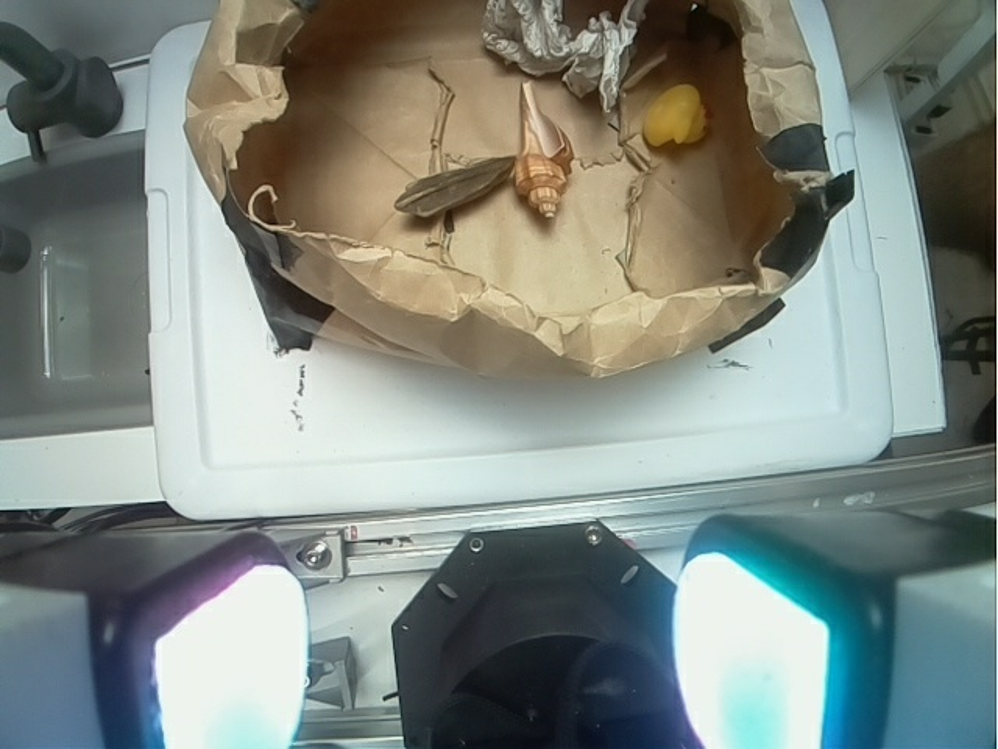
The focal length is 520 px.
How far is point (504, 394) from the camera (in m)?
0.282
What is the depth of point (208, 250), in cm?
28.7
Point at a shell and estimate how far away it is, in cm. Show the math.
Position in the image: (541, 170)
Endpoints: (521, 148), (572, 152)
Size in the image = √((572 − 521)² + (152 − 148)²) = 51 px
Actual size ≈ 2.7 cm
Distance from the camera = focal length × actual size ÷ size in the image = 520 × 2.7 ÷ 51 = 27.5 cm
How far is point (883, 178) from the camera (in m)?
0.286
